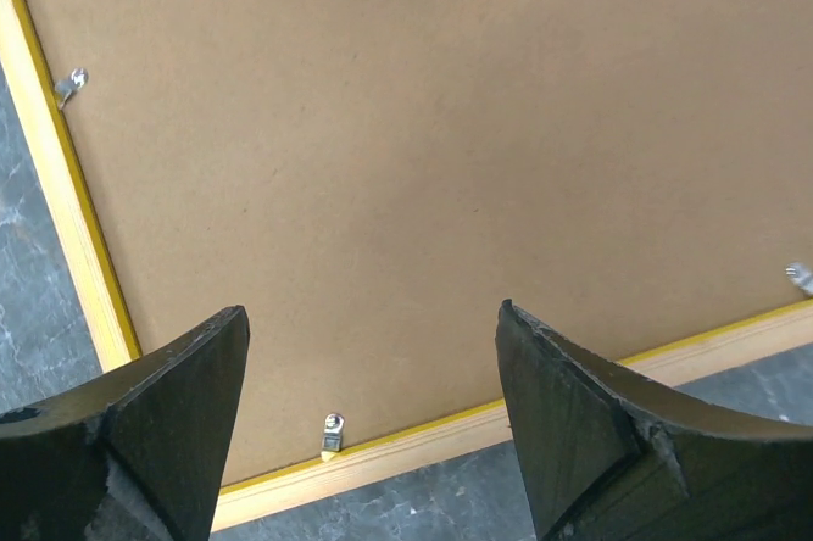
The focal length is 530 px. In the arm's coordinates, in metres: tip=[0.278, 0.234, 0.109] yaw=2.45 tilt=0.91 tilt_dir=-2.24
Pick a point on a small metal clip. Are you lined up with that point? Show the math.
Small metal clip: pixel (803, 279)
Where the gripper would land if lowered vertically: (379, 298)
Gap right in the picture ~ 0.185 m
Gap up in the picture ~ 0.007 m
Picture right, in the arm's axes = (cos(yaw), sin(yaw)) = (cos(2.45), sin(2.45)) = (-0.770, 0.638)
Picture up, in the arm's axes = (-sin(yaw), cos(yaw)) = (-0.638, -0.770)
Move = gap right * picture right + gap up * picture up = 0.185 * (-0.770, 0.638) + 0.007 * (-0.638, -0.770) = (-0.147, 0.113) m
Target = tip + move = (0.278, 0.234) + (-0.147, 0.113) = (0.131, 0.347) m
Length of the move = sqrt((-0.147)**2 + 0.113**2) = 0.185 m
Lined up (within 0.02 m)? 0.185 >= 0.02, so no
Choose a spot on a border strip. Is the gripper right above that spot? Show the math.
Border strip: pixel (24, 67)
Where the gripper would land if lowered vertically: (379, 298)
Gap right in the picture ~ -0.161 m
Gap up in the picture ~ 0.105 m
Picture right, in the arm's axes = (cos(yaw), sin(yaw)) = (cos(2.45), sin(2.45)) = (-0.770, 0.638)
Picture up, in the arm's axes = (-sin(yaw), cos(yaw)) = (-0.638, -0.770)
Move = gap right * picture right + gap up * picture up = -0.161 * (-0.770, 0.638) + 0.105 * (-0.638, -0.770) = (0.057, -0.184) m
Target = tip + move = (0.278, 0.234) + (0.057, -0.184) = (0.335, 0.050) m
Length of the move = sqrt(0.057**2 + (-0.184)**2) = 0.193 m
Lined up (within 0.02 m)? 0.193 >= 0.02, so no
